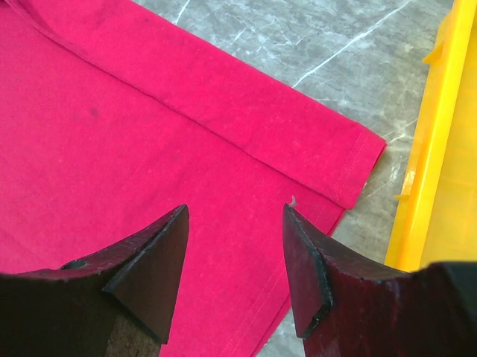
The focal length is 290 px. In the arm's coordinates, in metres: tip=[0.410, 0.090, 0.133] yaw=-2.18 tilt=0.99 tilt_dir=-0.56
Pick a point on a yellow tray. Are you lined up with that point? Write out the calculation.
Yellow tray: at (434, 228)
Where the gripper would land, going straight down: (250, 212)
Gap right in the picture ≈ 0.160 m
Gap up in the picture ≈ -0.015 m
Picture right, in the arm's axes = (cos(yaw), sin(yaw)) = (cos(-2.18), sin(-2.18)) = (-0.572, -0.820)
Picture up, in the arm's axes = (-sin(yaw), cos(yaw)) = (0.820, -0.572)
Move = gap right × picture right + gap up × picture up = 0.160 × (-0.572, -0.820) + (-0.015) × (0.820, -0.572) = (-0.104, -0.123) m
Goal = tip + move = (0.410, 0.090) + (-0.104, -0.123) = (0.306, -0.033) m
Distance to move = √((-0.104)² + (-0.123)²) = 0.161 m
Lined up (within 0.02 m)? 0.161 ≥ 0.02, so no
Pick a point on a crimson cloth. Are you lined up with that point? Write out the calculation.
Crimson cloth: at (131, 120)
Where the gripper would land, going straight down: (250, 212)
Gap right in the picture ≈ -0.115 m
Gap up in the picture ≈ 0.088 m
Picture right, in the arm's axes = (cos(yaw), sin(yaw)) = (cos(-2.18), sin(-2.18)) = (-0.572, -0.820)
Picture up, in the arm's axes = (-sin(yaw), cos(yaw)) = (0.820, -0.572)
Move = gap right × picture right + gap up × picture up = -0.115 × (-0.572, -0.820) + 0.088 × (0.820, -0.572) = (0.138, 0.044) m
Goal = tip + move = (0.410, 0.090) + (0.138, 0.044) = (0.548, 0.134) m
Distance to move = √(0.138² + 0.044²) = 0.145 m
Lined up (within 0.02 m)? 0.145 ≥ 0.02, so no
